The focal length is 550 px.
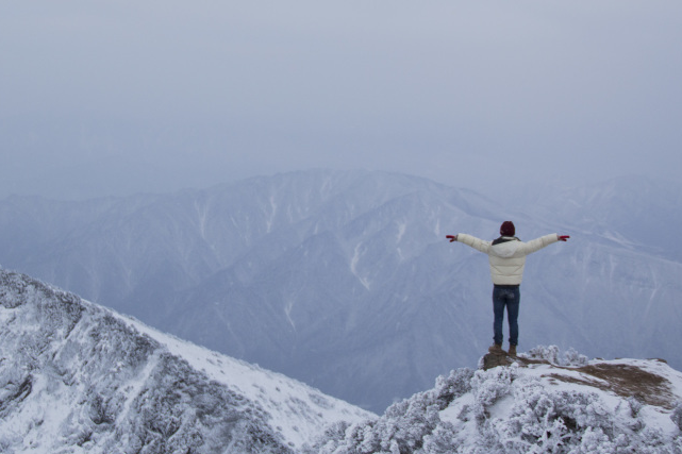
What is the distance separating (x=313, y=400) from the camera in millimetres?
41923

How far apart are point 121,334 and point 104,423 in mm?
5374

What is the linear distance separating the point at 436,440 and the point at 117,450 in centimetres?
2078

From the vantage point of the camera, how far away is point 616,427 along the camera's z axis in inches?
493

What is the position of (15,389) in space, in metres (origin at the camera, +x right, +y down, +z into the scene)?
(-18.82, 9.44, 30.17)

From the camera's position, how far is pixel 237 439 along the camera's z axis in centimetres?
3060

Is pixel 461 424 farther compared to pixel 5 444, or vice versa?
pixel 5 444

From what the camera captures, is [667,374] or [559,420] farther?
[667,374]

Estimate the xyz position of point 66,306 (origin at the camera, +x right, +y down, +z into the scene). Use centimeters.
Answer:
(-1778, 521, 3392)

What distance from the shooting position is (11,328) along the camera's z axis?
1265 inches

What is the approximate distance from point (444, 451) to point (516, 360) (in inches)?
182

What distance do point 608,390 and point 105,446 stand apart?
81.3 ft

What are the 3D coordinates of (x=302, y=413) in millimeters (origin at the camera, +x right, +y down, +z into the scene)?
(-2785, 12476, 37849)

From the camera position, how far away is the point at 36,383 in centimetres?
3060

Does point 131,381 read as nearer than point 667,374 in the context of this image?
No

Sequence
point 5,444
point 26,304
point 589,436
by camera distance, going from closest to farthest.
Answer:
point 589,436
point 5,444
point 26,304

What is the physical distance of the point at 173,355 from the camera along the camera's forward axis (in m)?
33.2

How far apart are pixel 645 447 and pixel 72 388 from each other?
1144 inches

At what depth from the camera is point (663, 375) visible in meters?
17.6

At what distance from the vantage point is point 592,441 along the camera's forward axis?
1200 centimetres

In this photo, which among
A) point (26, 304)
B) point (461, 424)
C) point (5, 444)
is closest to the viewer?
point (461, 424)

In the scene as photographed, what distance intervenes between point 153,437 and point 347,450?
56.2 ft

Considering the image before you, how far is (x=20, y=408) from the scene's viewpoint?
2968cm
